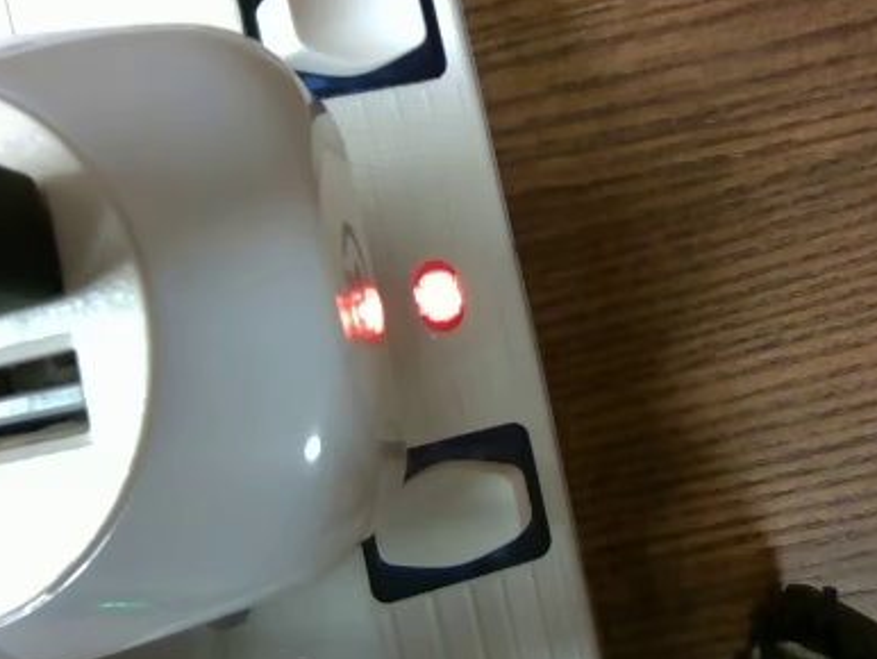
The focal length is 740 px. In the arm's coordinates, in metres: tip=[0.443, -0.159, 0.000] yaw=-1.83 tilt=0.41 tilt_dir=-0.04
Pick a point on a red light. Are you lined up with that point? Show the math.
Red light: at (437, 282)
Spot straight below the gripper: (416, 620)
Gap right in the image ≈ 0.003 m
Gap up in the image ≈ 0.043 m
Image right, in the arm's axes = (cos(yaw), sin(yaw)) = (cos(-1.83), sin(-1.83)) = (-0.256, -0.967)
Image up, in the arm's axes = (-sin(yaw), cos(yaw)) = (0.967, -0.256)
Move = gap right * image right + gap up * image up = 0.003 * (-0.256, -0.967) + 0.043 * (0.967, -0.256) = (0.041, -0.014) m
Goal = tip + move = (0.443, -0.159) + (0.041, -0.014) = (0.484, -0.173) m
Length of the move = sqrt(0.041^2 + (-0.014)^2) = 0.043 m
Lined up (within 0.02 m)? 0.043 >= 0.02, so no
